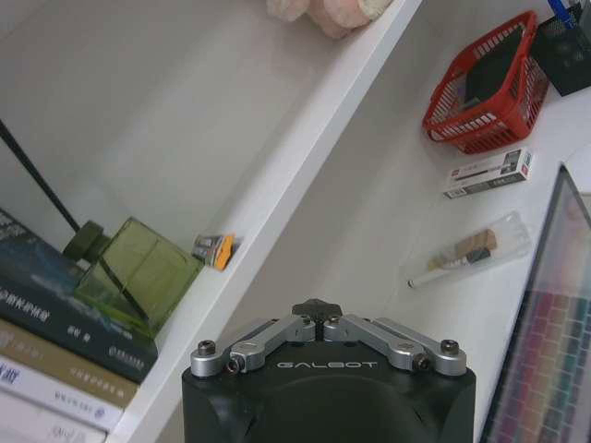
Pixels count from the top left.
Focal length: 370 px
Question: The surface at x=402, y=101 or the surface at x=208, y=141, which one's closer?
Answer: In the comparison between the surface at x=208, y=141 and the surface at x=402, y=101, the closer to the camera is the surface at x=208, y=141.

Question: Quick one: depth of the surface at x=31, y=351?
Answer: The distance between the lens and the surface at x=31, y=351 is 252 millimeters.

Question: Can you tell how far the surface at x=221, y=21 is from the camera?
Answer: The surface at x=221, y=21 sits 578 millimeters from the camera.

